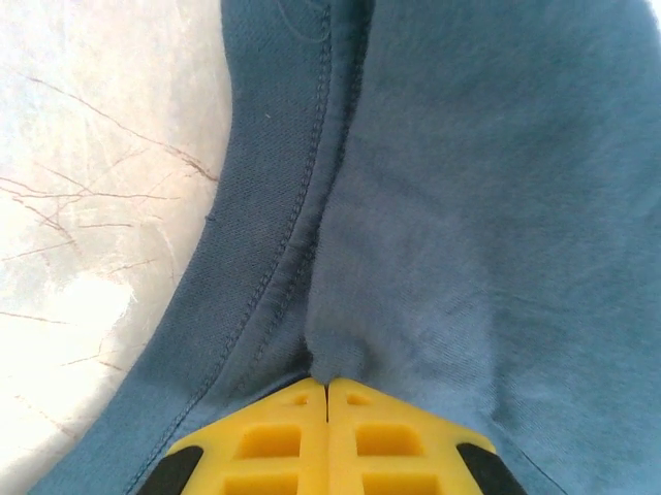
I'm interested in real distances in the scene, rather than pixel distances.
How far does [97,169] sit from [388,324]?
0.076 meters

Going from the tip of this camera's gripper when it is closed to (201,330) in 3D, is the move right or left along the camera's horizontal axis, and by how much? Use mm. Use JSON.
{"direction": "left", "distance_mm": 30}

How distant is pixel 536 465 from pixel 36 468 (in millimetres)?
136

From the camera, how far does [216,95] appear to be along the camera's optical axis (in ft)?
0.282

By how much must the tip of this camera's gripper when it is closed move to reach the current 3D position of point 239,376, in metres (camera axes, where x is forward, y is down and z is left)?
(0.006, -0.004, 0.022)

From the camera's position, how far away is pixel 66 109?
3.21 inches

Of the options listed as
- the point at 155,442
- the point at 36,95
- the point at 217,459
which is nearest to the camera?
the point at 217,459

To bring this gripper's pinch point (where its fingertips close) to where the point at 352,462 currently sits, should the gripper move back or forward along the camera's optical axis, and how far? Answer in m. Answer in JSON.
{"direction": "back", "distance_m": 0.034}

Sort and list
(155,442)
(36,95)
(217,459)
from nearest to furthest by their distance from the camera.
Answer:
(217,459) → (36,95) → (155,442)

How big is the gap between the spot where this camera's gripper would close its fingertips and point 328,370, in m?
0.007

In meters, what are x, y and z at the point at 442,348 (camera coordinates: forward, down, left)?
(0.107, 0.026, -0.031)

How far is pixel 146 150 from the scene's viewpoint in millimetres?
86

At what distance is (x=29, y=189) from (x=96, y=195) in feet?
0.043

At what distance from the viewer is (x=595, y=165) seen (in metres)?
0.099

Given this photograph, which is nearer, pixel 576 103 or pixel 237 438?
pixel 237 438

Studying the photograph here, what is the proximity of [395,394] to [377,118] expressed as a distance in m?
0.069

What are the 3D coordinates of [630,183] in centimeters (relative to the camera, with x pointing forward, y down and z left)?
(10.0, -1.6, -7.6)

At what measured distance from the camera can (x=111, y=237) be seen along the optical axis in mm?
90

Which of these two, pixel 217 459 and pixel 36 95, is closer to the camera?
pixel 217 459

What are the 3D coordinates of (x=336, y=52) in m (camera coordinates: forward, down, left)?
(0.088, -0.043, -0.003)

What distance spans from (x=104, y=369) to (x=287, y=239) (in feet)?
0.181

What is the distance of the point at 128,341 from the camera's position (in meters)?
0.097

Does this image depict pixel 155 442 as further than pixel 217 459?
Yes

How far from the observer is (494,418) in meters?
0.113

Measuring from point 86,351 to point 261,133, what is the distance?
0.218 ft

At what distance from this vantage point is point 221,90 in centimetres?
8.6

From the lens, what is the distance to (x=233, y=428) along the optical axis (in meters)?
0.068
